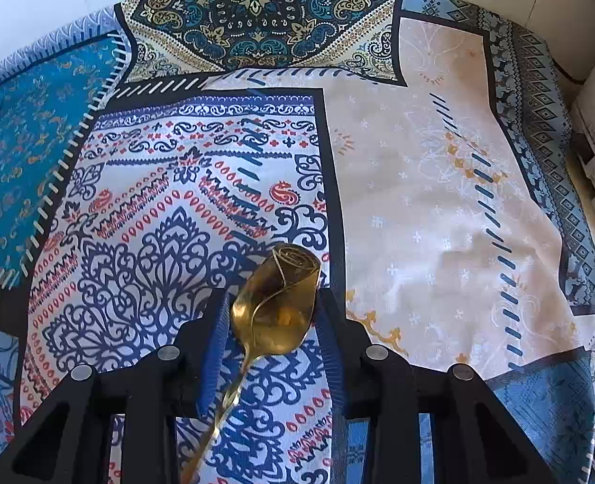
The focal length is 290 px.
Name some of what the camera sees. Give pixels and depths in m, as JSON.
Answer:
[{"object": "patterned cloth", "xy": [442, 197], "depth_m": 0.154}]

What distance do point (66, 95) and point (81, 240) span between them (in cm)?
17.7

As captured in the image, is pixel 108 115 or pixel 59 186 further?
pixel 108 115

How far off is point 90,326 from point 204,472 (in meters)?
0.09

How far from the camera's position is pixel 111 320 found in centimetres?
11.6

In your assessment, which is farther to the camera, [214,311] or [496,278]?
[496,278]

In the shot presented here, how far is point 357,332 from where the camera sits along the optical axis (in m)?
0.09

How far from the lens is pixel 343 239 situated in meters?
0.14

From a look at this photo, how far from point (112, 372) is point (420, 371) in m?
0.09

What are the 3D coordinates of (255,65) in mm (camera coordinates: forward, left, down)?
(194, 29, -135)

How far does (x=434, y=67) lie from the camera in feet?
0.68

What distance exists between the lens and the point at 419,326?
0.12 metres

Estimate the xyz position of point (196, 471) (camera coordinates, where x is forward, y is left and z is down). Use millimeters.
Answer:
(92, 40, 100)

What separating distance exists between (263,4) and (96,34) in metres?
0.16

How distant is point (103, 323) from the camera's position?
0.12 meters

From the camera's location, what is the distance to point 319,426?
4.14 inches

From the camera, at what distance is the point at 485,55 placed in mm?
187
